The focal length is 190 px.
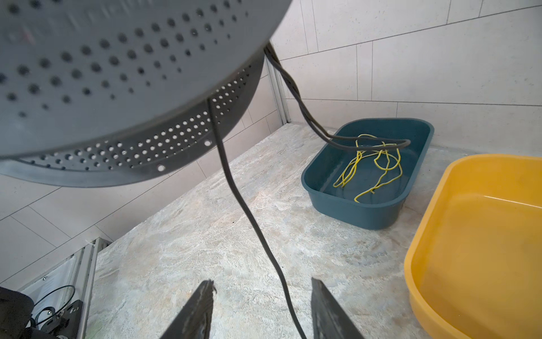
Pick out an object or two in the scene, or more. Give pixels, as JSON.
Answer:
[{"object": "black cable", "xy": [235, 188]}]

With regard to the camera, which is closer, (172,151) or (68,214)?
(172,151)

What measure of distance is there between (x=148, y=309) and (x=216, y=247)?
0.478ft

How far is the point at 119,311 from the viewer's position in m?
0.351

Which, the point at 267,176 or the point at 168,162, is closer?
the point at 168,162

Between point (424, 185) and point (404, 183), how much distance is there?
32mm

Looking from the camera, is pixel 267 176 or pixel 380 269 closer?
pixel 380 269

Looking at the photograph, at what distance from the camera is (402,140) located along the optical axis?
38.9 centimetres

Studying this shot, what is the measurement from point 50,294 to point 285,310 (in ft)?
1.835

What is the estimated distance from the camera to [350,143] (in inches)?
17.71

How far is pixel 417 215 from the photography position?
0.296 m

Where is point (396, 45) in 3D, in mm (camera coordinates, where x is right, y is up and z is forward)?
(272, 257, 382)

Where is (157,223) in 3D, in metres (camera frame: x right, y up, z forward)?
(-0.282, -0.104, 0.519)

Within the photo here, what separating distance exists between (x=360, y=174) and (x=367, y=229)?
12.6 cm

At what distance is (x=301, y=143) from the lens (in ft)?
1.901

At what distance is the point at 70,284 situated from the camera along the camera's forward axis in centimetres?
44.9

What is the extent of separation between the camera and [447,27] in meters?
0.318

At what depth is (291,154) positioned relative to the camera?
0.550 metres
